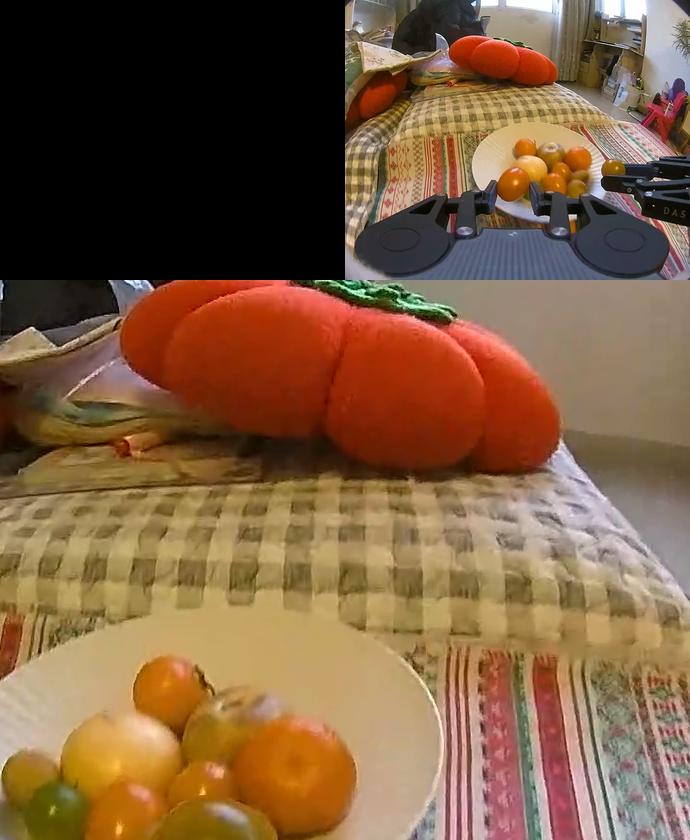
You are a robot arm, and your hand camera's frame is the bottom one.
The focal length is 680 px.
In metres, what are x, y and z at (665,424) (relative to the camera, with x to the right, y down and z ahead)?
(1.221, -0.557, 2.344)

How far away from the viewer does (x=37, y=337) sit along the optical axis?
0.744 metres

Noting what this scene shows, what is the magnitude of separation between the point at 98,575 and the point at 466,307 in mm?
2257

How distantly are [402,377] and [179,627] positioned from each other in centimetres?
23.7

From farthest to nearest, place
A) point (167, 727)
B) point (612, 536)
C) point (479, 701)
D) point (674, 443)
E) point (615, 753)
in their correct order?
point (674, 443), point (612, 536), point (479, 701), point (615, 753), point (167, 727)

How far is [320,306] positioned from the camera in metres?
0.480

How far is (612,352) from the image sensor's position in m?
2.304

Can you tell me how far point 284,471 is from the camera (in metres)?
0.515

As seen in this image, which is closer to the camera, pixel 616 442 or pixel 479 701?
pixel 479 701

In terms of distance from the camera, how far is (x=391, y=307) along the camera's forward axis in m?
0.521

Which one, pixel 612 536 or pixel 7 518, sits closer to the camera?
pixel 612 536

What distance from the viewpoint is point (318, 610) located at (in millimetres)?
369

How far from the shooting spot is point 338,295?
0.530 meters

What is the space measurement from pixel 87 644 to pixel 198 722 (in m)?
0.099

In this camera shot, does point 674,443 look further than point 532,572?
Yes

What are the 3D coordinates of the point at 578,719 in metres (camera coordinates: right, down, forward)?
(0.120, 0.074, 0.322)

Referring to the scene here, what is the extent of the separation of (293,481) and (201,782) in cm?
29.6

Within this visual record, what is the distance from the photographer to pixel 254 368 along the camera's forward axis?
1.541ft

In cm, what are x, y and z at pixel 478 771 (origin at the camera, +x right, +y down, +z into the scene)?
(6.2, 9.2, 29.3)

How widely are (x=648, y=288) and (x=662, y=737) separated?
2.402 meters

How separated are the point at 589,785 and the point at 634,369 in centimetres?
239.3

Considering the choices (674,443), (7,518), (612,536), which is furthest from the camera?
(674,443)

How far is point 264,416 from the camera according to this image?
0.484 meters
